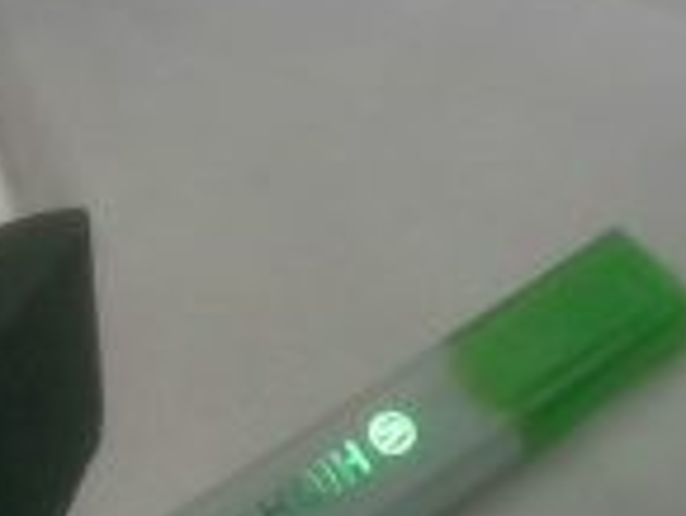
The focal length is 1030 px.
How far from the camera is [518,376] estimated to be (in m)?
0.173

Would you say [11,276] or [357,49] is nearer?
[11,276]

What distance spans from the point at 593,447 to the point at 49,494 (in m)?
0.116

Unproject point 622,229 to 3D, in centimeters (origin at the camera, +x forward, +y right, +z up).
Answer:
(18.7, 5.1, 0.5)

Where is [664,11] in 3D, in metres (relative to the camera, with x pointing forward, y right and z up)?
(0.231, 0.074, 0.056)

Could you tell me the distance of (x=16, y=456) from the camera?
78 mm

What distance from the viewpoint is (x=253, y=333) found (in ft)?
0.669

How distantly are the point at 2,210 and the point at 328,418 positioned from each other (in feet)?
0.267

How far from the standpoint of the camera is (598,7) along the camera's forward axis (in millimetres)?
236

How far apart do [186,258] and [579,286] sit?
3.26 inches

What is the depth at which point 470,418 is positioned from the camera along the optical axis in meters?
0.170

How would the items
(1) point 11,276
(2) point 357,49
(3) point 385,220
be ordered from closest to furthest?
(1) point 11,276 → (3) point 385,220 → (2) point 357,49

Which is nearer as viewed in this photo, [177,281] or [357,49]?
[177,281]

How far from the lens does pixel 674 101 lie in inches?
8.51

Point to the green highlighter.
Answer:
[380, 471]

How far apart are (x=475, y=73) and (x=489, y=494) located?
9.8 cm

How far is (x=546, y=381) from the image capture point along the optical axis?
0.564 ft

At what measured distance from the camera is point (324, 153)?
0.742 feet
